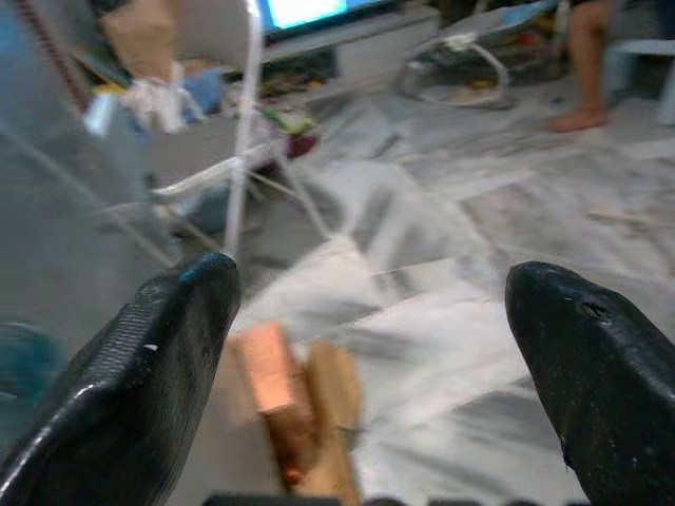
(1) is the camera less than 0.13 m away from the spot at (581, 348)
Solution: yes
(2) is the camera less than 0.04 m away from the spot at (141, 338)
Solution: no
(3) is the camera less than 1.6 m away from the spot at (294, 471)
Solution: yes
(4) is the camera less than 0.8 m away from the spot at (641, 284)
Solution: no
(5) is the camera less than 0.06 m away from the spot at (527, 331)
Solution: no
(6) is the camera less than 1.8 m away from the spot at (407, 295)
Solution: yes
